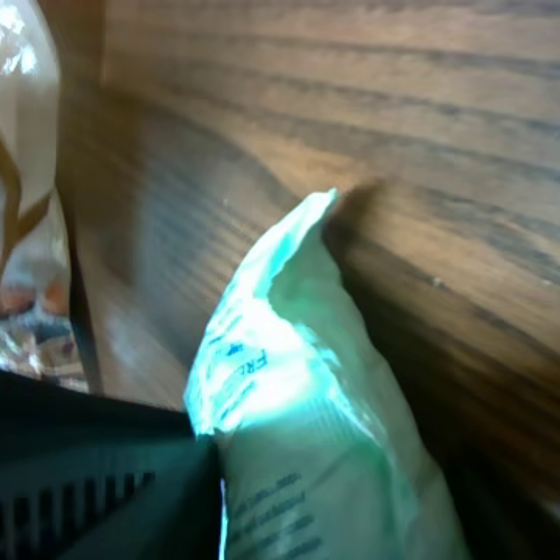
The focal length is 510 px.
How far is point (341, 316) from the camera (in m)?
0.090
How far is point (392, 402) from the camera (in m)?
0.084
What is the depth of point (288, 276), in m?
0.088
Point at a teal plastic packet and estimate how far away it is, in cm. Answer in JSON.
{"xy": [335, 495], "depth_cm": 7.4}
